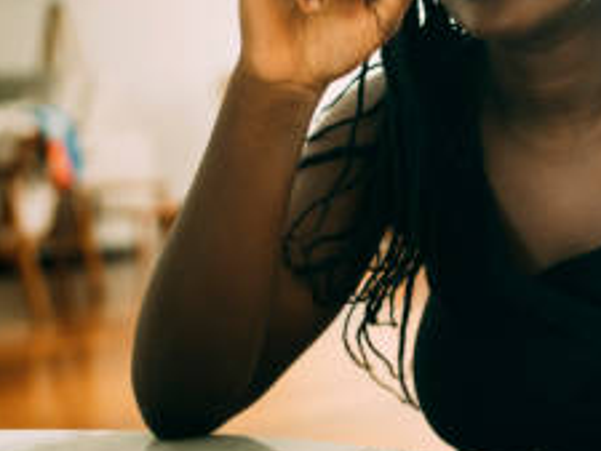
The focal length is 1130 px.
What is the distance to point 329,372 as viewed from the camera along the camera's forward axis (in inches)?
142

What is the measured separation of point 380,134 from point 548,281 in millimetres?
256

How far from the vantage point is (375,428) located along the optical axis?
3.01 metres

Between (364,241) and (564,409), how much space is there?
0.93 feet

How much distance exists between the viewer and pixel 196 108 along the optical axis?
21.3 ft

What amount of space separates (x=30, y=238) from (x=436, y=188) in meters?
3.80

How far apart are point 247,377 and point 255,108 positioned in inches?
8.8

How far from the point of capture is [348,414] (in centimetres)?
314

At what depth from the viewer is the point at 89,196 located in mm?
5620

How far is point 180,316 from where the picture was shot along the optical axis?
3.11 ft

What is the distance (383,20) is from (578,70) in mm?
220

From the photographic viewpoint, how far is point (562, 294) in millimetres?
986

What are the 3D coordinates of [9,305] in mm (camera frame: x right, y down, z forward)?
(-1176, 324, 4892)

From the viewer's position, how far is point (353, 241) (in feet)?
3.73

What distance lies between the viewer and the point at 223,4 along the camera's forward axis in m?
6.47

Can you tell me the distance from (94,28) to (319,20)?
5.58m

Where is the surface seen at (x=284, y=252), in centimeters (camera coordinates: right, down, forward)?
(-1, 2, 107)

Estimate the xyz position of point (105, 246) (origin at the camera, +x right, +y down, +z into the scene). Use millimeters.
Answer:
(-1010, 108, 6199)
